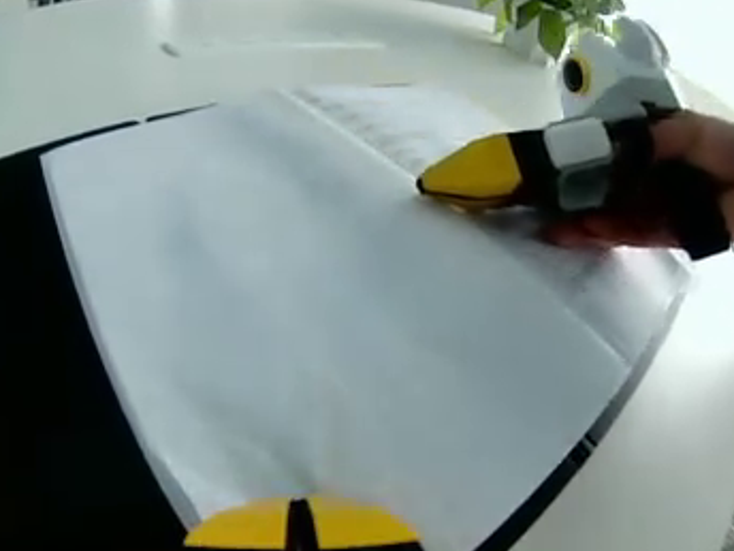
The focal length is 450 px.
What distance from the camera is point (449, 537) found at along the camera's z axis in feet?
0.392

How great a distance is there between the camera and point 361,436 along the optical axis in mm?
139

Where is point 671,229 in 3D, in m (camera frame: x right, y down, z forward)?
(0.177, -0.027, 0.216)

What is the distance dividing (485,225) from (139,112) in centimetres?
25.0

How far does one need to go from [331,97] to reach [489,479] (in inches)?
11.14

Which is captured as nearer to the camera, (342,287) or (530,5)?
(342,287)

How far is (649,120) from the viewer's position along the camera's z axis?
0.652ft

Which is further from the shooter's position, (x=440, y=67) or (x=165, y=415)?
(x=440, y=67)

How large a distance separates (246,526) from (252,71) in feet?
1.294

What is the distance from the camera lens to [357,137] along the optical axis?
28.1 centimetres

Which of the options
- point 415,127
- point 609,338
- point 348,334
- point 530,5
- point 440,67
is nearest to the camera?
point 348,334

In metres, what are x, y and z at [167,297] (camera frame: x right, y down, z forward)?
(-0.078, 0.008, 0.164)

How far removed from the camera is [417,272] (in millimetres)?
201

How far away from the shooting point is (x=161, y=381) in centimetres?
13.7

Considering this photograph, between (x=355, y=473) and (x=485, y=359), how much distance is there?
2.82 inches

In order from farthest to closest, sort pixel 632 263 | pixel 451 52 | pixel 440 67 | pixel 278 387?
1. pixel 451 52
2. pixel 440 67
3. pixel 632 263
4. pixel 278 387

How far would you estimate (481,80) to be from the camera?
0.535 meters

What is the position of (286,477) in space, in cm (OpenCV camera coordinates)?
(-2.2, 6.0, 12.3)

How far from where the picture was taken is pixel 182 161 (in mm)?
236

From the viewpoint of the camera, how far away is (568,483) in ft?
0.472

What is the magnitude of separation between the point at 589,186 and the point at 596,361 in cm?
8.6

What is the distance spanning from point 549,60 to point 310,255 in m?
0.838

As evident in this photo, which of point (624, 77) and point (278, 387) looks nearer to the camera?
point (278, 387)
